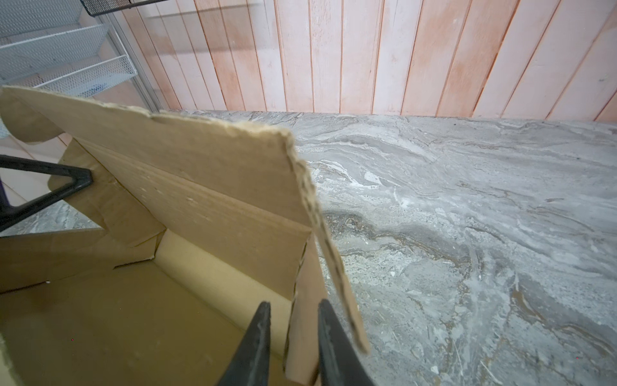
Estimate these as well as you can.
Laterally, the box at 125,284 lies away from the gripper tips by 7.4 inches to the left.
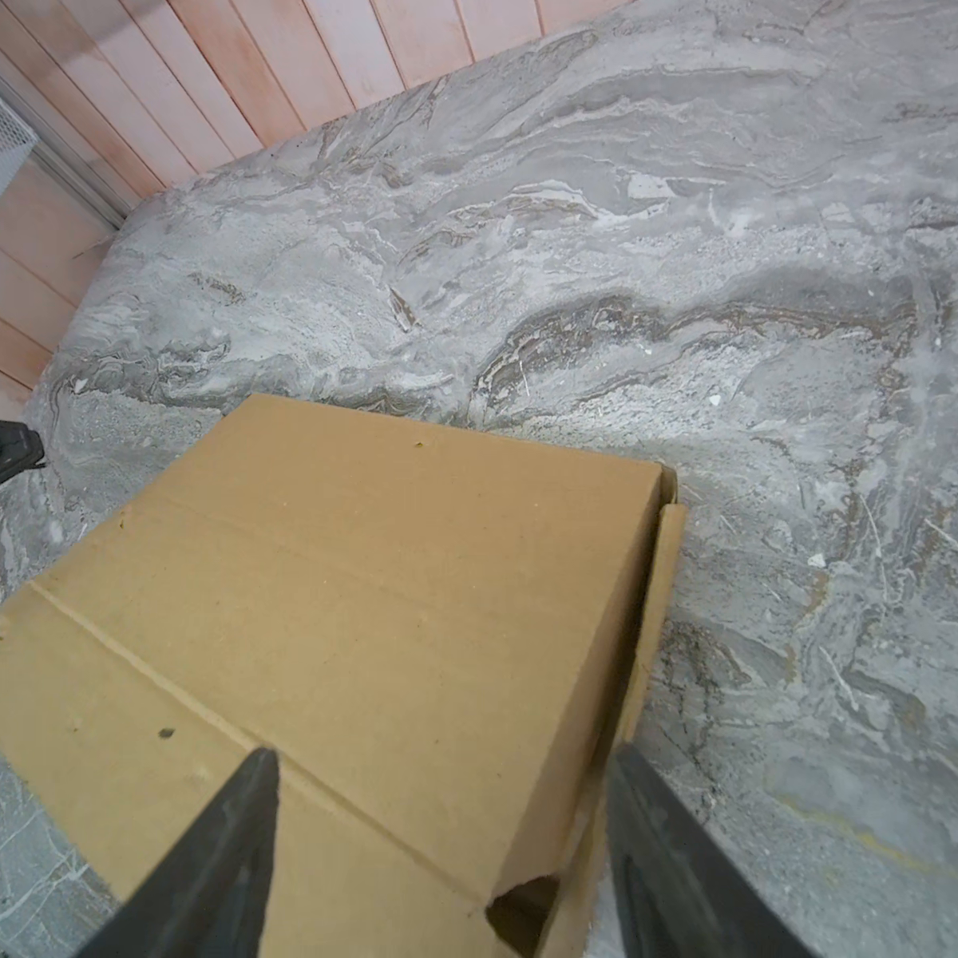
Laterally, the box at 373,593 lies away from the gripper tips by 0.9 inches to the left.
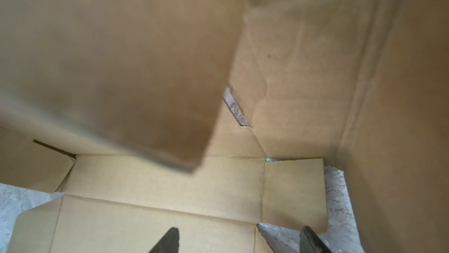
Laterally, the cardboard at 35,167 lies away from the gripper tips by 9.4 inches to the left.
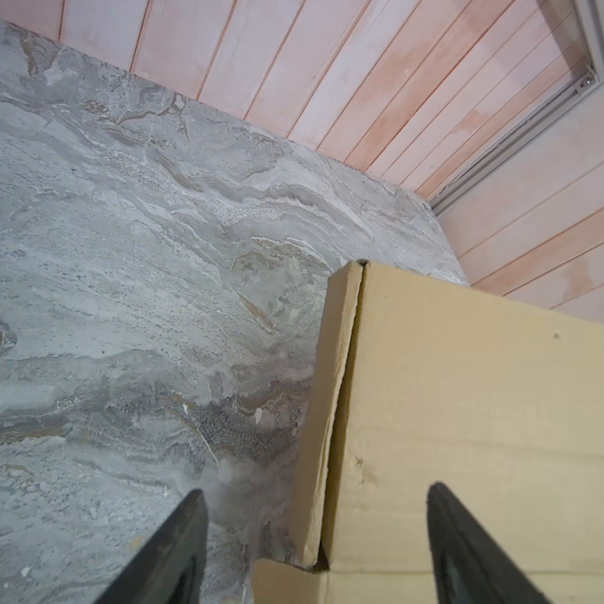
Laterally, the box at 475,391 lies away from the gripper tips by 4.2 inches to the right.
